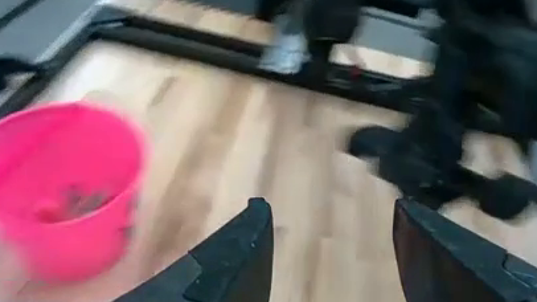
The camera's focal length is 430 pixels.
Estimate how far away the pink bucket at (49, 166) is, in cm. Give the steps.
True size ≈ 16.1 cm
Edges: (31, 273), (60, 103)
Size in pixels = √((60 - 31)² + (273 - 103)²) = 172 px
Depth = focal length · true size / size in pixels = 430 · 16.1 / 172 = 40.3 cm
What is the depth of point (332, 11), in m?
0.614
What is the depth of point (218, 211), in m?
0.501
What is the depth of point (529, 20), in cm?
32.8
